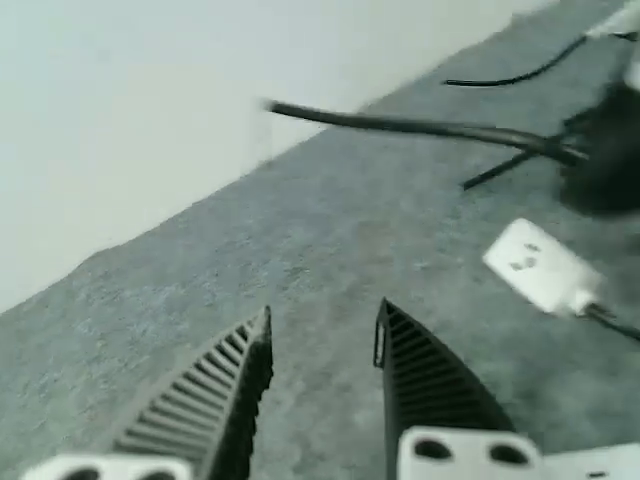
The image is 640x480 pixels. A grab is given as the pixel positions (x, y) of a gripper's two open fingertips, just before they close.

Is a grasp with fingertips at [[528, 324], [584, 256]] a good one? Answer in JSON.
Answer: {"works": true}

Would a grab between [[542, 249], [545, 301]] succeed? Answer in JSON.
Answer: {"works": false, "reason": "too_narrow"}

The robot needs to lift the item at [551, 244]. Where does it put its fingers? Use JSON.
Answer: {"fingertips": [[504, 312], [576, 249]]}

